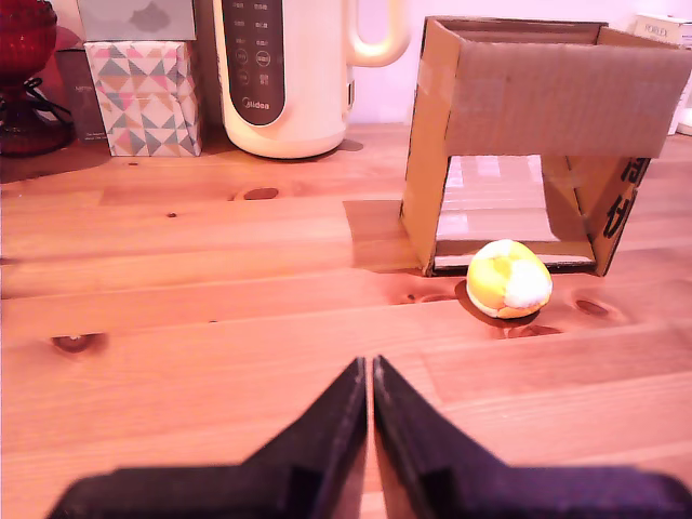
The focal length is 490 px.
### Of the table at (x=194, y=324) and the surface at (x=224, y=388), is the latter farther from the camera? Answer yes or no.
no

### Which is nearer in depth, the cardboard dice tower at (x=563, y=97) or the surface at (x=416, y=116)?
the cardboard dice tower at (x=563, y=97)

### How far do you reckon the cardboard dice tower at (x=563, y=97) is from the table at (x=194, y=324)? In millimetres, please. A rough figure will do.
roughly 287 millimetres

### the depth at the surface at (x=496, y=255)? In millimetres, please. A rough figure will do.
roughly 353 millimetres

